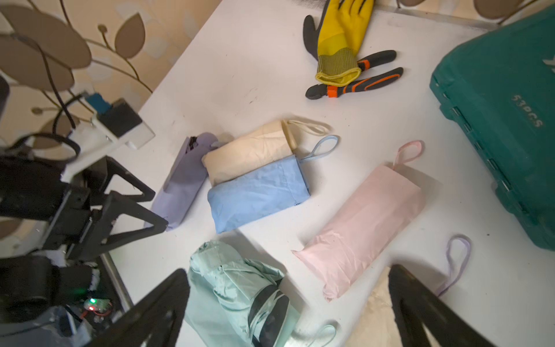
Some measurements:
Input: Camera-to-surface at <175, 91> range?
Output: 52 centimetres
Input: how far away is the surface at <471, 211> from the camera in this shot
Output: 24 centimetres
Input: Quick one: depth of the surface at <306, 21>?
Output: 42 centimetres
